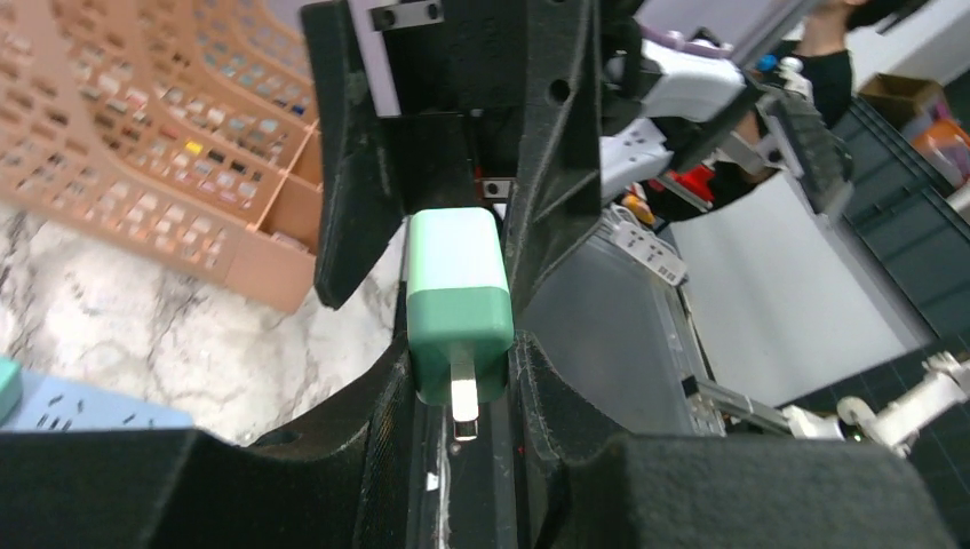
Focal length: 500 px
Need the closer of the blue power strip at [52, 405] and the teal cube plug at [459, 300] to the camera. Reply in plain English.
Between the blue power strip at [52, 405] and the teal cube plug at [459, 300], the one more in the foreground is the teal cube plug.
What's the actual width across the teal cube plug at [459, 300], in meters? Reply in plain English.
For the teal cube plug at [459, 300], the width is 0.026 m.
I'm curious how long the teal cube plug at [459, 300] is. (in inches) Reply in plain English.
The length of the teal cube plug at [459, 300] is about 2.4 in.
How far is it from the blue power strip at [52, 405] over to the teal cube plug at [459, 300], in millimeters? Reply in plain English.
The blue power strip at [52, 405] and the teal cube plug at [459, 300] are 336 mm apart.
